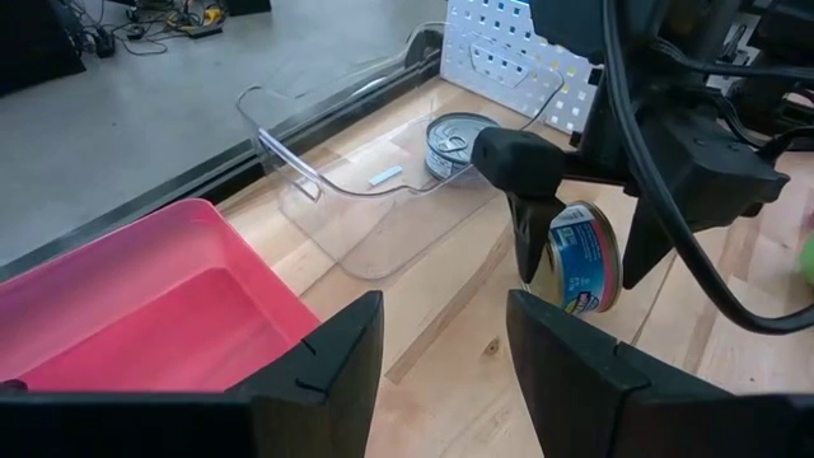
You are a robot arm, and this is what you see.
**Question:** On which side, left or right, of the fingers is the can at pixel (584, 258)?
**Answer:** From what I can see, right.

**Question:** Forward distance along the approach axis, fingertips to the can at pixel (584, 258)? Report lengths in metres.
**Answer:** 0.150 metres along the approach axis.

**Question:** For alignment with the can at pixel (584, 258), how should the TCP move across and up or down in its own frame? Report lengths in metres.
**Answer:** Move the gripper 0.103 metres to the right and 0.052 metres down.

